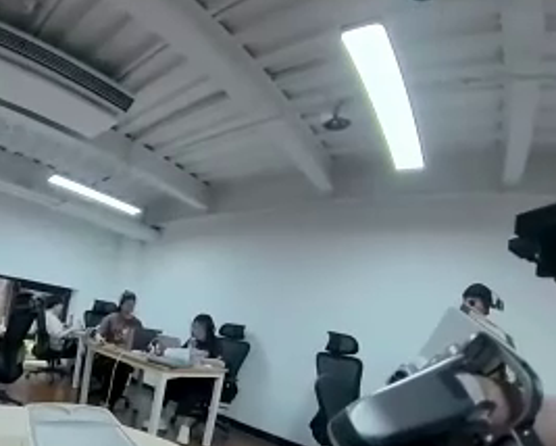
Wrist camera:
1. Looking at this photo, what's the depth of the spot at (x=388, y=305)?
2.82 m.
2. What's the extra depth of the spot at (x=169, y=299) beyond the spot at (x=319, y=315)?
1.00 m.
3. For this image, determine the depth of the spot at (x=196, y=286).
3.92 m.
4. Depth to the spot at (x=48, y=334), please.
3.18 m.
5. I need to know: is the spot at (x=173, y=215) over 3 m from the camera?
Yes.
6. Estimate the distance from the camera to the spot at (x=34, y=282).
3.53 m.
